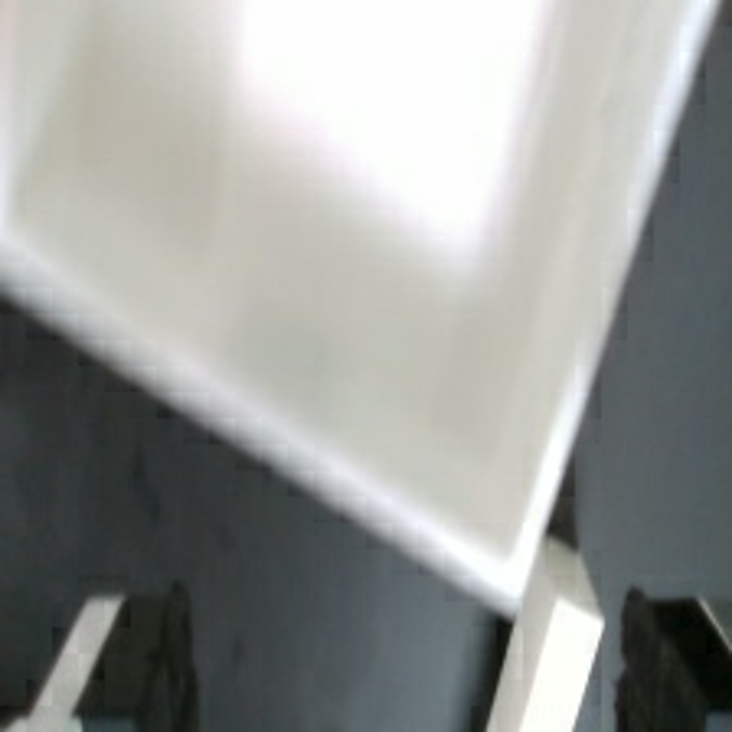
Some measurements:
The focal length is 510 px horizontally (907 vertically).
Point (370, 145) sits twenty-one centimetres from the camera.
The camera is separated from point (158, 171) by twenty-one centimetres.
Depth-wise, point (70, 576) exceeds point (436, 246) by four centimetres.
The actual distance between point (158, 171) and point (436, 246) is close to twelve centimetres.
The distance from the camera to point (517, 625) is twenty-four centimetres.
